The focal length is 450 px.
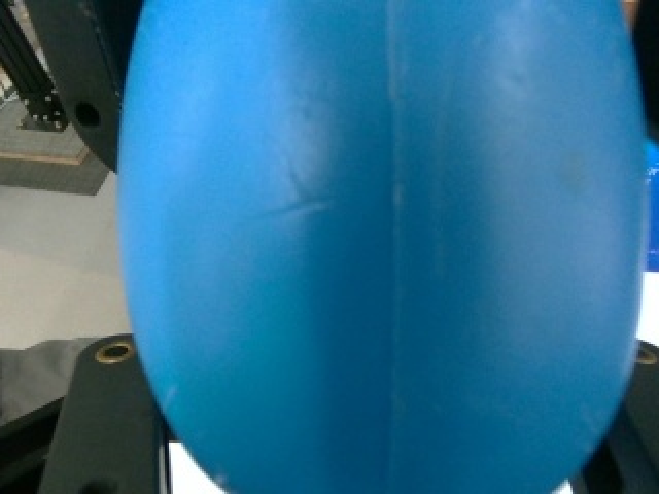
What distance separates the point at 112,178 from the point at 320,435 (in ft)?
4.886

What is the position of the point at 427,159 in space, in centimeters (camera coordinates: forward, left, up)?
(4.7, -1.0, 0.9)

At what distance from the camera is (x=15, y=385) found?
1.312ft

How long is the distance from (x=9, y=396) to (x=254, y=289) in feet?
1.527

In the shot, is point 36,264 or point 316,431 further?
point 36,264

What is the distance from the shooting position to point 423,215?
48mm

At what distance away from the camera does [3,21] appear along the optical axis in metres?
1.213

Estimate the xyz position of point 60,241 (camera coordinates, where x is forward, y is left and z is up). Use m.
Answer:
(1.215, 0.758, 0.014)

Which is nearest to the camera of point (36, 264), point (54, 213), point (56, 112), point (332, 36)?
point (332, 36)

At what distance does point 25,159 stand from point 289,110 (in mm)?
1713

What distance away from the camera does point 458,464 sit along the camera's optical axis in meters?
0.056

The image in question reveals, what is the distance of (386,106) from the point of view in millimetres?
46

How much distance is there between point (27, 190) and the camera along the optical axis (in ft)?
4.389

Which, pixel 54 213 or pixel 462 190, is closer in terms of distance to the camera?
pixel 462 190

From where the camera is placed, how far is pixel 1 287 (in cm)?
112.8

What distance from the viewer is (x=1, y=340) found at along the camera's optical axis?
1040 millimetres

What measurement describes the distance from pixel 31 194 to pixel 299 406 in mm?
1578
